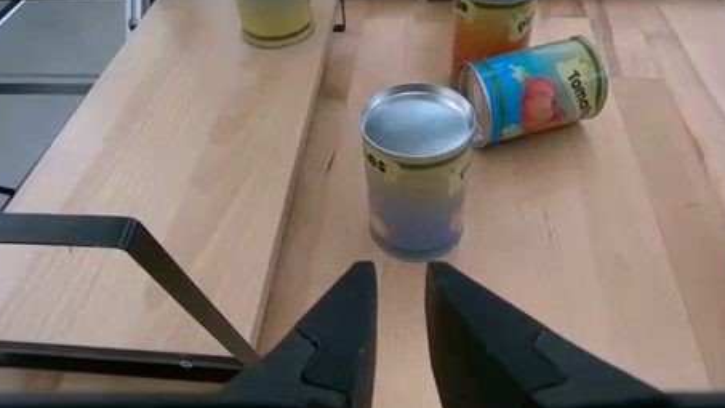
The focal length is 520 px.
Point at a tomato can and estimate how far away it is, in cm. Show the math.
Position in the image: (535, 90)
Endpoints: (522, 50), (542, 129)
Size in pixels = sqrt((542 - 522)**2 + (129 - 50)**2) = 81 px
Actual size ~ 6.2 cm
Depth = focal length * actual size / size in pixels = 520 * 6.2 / 81 = 39.8 cm
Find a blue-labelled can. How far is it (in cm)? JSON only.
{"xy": [416, 116], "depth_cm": 31.0}
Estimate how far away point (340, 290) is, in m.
0.090
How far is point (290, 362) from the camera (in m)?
0.065
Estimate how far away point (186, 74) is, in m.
0.448
